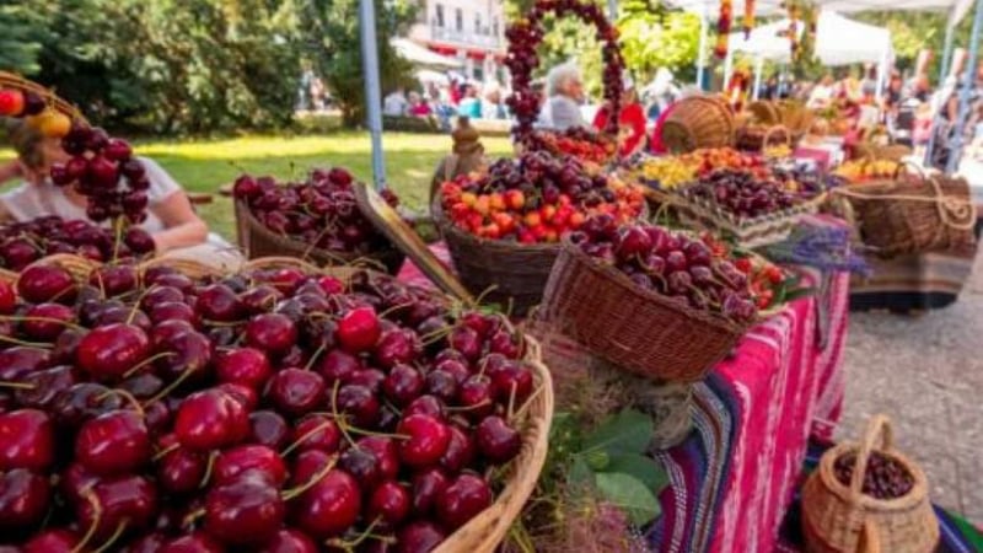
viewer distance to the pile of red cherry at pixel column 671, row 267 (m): 1.15
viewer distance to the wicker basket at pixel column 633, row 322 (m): 1.11
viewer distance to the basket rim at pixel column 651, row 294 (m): 1.09
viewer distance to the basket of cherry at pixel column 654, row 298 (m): 1.09
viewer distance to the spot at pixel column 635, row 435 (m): 1.05
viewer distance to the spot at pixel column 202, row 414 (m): 0.70
